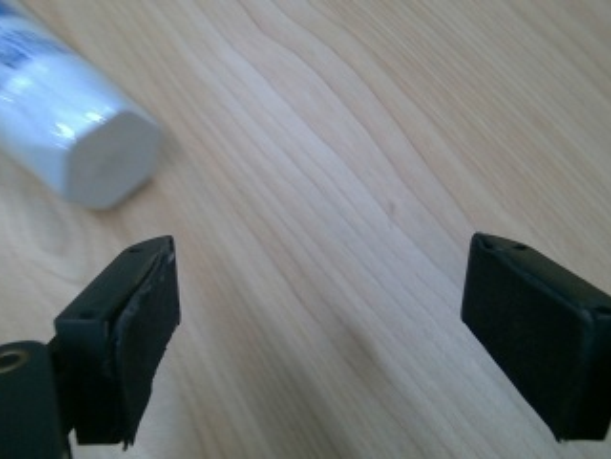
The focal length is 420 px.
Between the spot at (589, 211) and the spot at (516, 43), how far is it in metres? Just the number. 0.082
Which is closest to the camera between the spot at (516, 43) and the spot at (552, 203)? spot at (552, 203)
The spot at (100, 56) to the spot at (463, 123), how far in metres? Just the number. 0.151
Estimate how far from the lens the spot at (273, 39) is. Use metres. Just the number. 0.177
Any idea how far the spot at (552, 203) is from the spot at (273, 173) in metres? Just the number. 0.109
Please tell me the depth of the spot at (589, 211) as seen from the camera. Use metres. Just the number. 0.166
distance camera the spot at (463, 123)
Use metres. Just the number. 0.173
